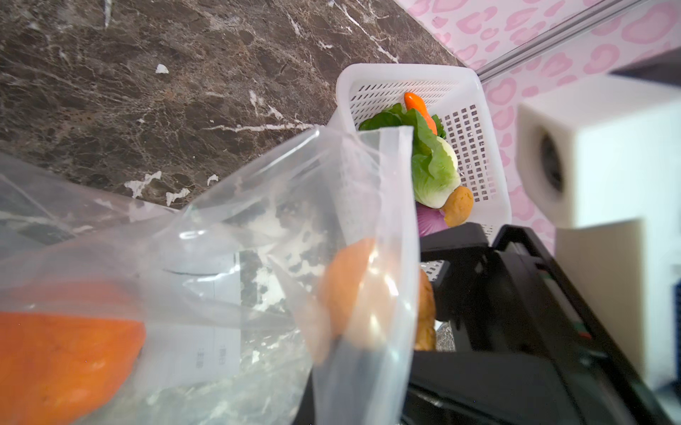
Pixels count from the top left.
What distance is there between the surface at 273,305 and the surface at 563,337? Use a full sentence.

The distance of the surface at 273,305 from the surface at 563,337 is about 22.3 cm.

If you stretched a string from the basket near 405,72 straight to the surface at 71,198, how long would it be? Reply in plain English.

Straight-line distance, the basket near 405,72 to the surface at 71,198: 32.3 cm.

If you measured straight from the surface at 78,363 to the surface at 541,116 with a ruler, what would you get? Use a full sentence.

The distance of the surface at 78,363 from the surface at 541,116 is about 24.1 cm.

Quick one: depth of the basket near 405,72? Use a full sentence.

Along the camera's viewing axis, the basket near 405,72 is 27.0 cm out.

